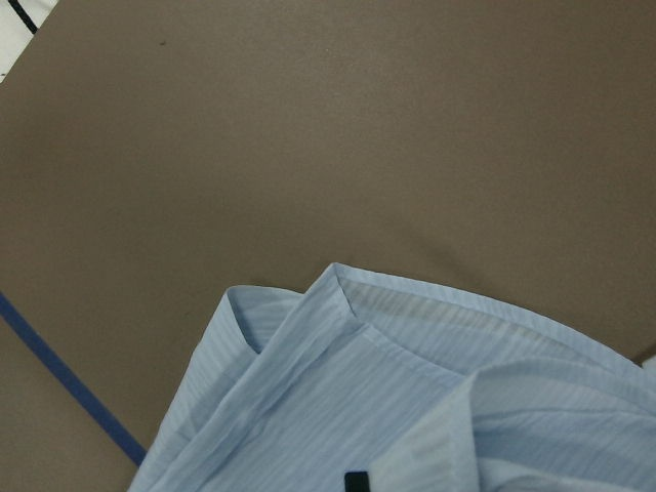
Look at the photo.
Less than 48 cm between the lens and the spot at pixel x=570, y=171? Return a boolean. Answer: true
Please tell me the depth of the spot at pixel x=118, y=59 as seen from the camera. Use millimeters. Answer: 283
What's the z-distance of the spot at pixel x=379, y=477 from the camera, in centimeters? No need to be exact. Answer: 18
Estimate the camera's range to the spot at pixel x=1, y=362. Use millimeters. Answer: 286
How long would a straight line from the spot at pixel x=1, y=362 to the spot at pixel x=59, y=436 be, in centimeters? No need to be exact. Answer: 6
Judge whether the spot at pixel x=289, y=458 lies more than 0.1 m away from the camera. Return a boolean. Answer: true
